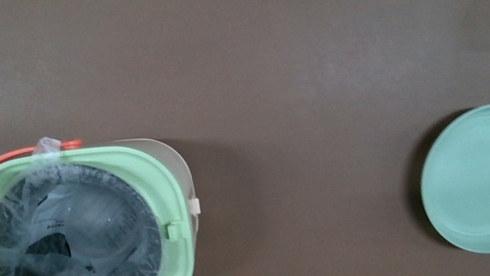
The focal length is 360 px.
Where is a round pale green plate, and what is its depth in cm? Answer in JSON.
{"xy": [478, 172], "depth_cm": 47.2}
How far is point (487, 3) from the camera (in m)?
0.45
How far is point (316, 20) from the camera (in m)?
0.44
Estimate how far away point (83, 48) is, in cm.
43.1
